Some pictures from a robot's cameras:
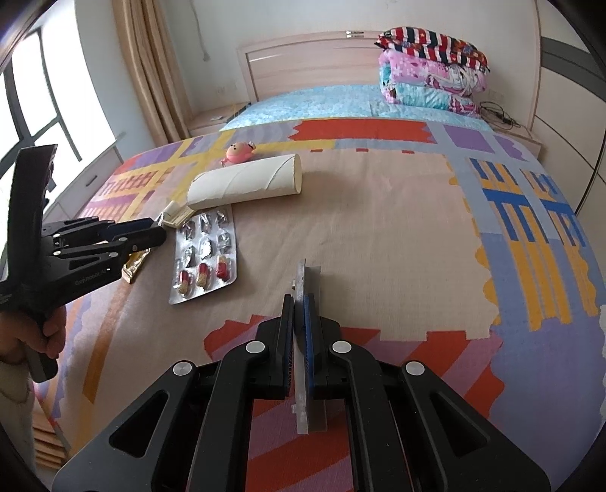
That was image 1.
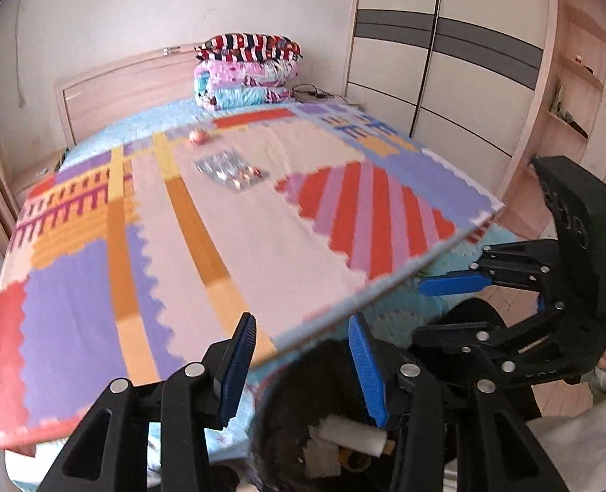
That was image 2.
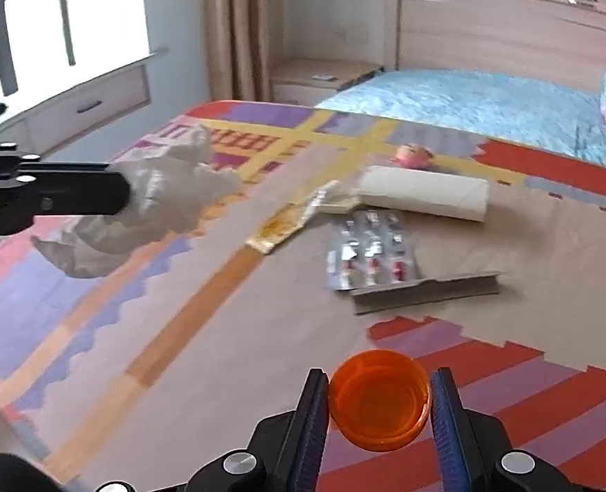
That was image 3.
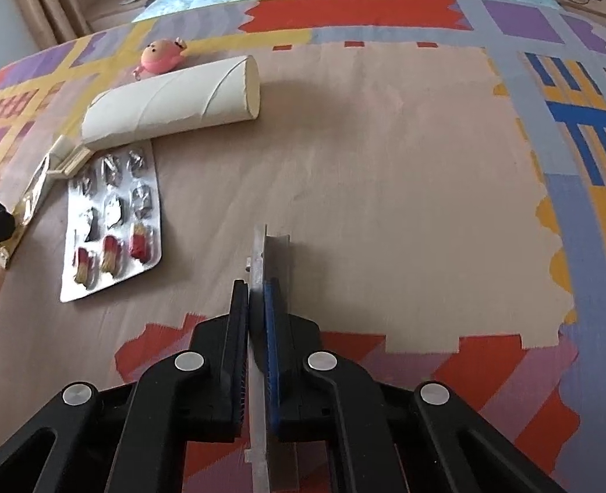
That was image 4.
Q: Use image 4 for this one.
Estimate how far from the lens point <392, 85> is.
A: Point <392, 85> lies at roughly 18.6 cm from the camera.
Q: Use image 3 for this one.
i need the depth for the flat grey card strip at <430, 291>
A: Judging by eye, the flat grey card strip at <430, 291> is 26.2 cm from the camera.
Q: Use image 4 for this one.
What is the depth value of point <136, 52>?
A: The camera sees point <136, 52> at a depth of 25.3 cm.
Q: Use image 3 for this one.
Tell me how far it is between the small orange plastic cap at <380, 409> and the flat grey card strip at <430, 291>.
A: The small orange plastic cap at <380, 409> and the flat grey card strip at <430, 291> sit about 15.7 cm from each other.
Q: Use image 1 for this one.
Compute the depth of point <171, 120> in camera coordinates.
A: The range from the camera to point <171, 120> is 136.9 cm.
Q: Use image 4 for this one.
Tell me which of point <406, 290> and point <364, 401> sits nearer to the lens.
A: In the comparison between point <406, 290> and point <364, 401>, the closer to the camera is point <364, 401>.
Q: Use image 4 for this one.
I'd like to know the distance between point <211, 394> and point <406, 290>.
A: Measured point to point, point <211, 394> and point <406, 290> are 8.3 cm apart.
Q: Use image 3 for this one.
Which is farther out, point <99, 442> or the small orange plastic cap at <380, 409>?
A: Between the small orange plastic cap at <380, 409> and point <99, 442>, the one that lies farther from the camera is point <99, 442>.
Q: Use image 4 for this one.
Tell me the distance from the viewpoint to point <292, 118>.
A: The photo places point <292, 118> at a depth of 18.2 cm.
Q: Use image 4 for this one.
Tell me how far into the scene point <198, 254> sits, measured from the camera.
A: Looking through the camera, point <198, 254> is about 14.9 cm away.
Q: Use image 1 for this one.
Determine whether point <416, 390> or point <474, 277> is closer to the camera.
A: From the camera's viewpoint, the closer of point <416, 390> and point <474, 277> is point <416, 390>.
